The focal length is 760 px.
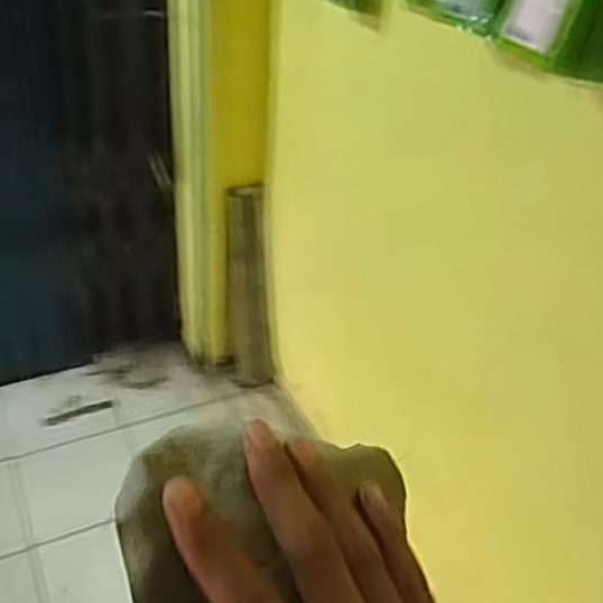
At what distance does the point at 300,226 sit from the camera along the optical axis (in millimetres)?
2044

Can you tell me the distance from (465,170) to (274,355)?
1.040 meters

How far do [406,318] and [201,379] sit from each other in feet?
2.943

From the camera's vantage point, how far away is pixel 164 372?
2.427m

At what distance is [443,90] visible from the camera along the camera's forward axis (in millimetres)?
1451

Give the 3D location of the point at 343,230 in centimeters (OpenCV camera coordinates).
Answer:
(10.5, -17.8, 188.1)

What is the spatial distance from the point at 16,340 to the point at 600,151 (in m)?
1.721

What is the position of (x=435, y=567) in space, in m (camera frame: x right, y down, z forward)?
(0.310, 0.614, 1.776)

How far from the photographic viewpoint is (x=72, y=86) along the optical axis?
77.18 inches

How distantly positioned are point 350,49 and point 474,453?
912 millimetres

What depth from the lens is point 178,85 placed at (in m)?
2.037

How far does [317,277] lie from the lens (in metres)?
2.023

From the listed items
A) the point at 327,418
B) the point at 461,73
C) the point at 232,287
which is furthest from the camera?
the point at 232,287

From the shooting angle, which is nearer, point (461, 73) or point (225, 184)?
point (461, 73)

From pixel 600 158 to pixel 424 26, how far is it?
1.417 ft

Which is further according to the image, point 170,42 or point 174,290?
point 174,290

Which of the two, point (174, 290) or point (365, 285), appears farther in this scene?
point (174, 290)

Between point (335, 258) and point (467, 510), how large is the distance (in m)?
0.684

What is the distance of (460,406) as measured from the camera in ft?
5.476

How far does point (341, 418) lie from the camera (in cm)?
202.6

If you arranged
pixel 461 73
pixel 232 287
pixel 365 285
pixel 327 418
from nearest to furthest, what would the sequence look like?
pixel 461 73 < pixel 365 285 < pixel 327 418 < pixel 232 287

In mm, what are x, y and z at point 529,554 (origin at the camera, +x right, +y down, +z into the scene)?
(452, 499, 1517)

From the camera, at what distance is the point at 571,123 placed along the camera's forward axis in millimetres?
1209
